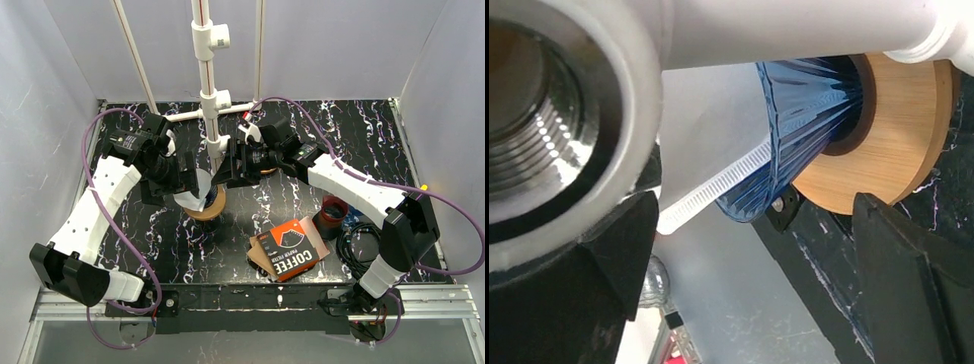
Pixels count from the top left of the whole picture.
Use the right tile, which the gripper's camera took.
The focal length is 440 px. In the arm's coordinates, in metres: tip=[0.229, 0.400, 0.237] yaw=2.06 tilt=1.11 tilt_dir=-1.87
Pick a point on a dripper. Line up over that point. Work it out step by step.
Dripper: pixel (805, 119)
Where the gripper would land: (894, 170)
Offset right in the picture ≈ -0.008 m
Offset up in the picture ≈ 0.025 m
Picture right, in the arm's axes = (cos(yaw), sin(yaw)) = (cos(2.06), sin(2.06)) = (-0.470, 0.883)
Picture up, in the arm's axes = (-sin(yaw), cos(yaw)) = (-0.883, -0.470)
Move = offset right × picture right + offset up × picture up = -0.008 × (-0.470, 0.883) + 0.025 × (-0.883, -0.470) = (-0.018, -0.019) m
New position = tip + move = (0.229, 0.400) + (-0.018, -0.019) = (0.211, 0.381) m
Length of the move = √((-0.018)² + (-0.019)²) = 0.026 m
Already lined up (within 0.02 m)? 0.026 ≥ 0.02, so no
